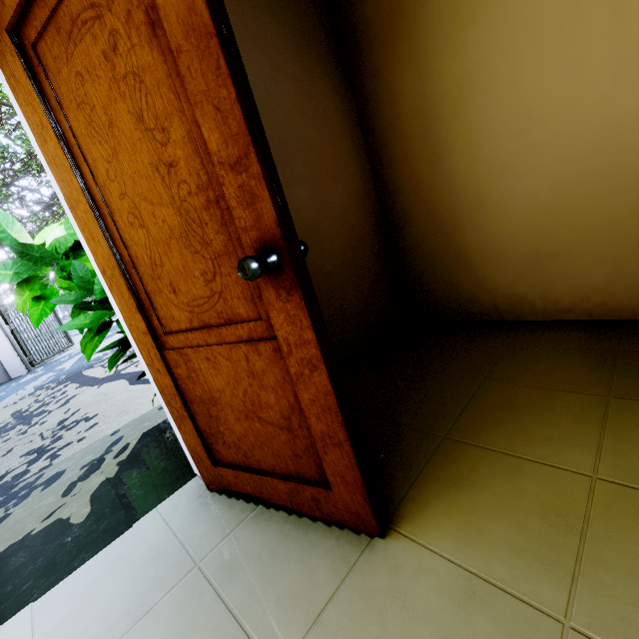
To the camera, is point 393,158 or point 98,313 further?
point 393,158

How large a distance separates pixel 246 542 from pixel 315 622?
42 centimetres

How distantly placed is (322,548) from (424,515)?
1.24 ft

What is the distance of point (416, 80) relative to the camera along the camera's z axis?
2.17 m

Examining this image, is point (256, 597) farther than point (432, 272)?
No

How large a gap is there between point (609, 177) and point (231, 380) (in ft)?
7.26

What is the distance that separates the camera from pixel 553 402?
4.76ft

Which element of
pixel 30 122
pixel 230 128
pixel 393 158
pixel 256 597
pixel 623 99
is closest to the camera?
pixel 230 128

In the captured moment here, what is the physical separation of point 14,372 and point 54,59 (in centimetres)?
1182

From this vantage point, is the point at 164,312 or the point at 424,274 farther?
the point at 424,274

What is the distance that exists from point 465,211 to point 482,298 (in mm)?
664

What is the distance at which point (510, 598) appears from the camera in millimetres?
838

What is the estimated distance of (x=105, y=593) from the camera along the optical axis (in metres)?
1.22

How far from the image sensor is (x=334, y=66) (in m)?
2.38

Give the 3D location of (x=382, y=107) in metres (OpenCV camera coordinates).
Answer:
(0.47, -1.59, 2.39)

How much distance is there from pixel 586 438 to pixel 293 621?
3.99 feet

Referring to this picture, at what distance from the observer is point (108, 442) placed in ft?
9.68

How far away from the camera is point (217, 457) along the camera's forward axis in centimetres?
147

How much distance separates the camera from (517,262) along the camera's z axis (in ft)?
7.18

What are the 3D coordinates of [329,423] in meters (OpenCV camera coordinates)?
(0.03, 0.33, 1.00)

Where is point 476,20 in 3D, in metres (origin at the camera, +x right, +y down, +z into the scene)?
(0.91, -1.73, 1.84)

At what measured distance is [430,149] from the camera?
7.48 feet

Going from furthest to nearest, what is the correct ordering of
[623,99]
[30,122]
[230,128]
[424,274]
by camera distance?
[424,274]
[623,99]
[30,122]
[230,128]
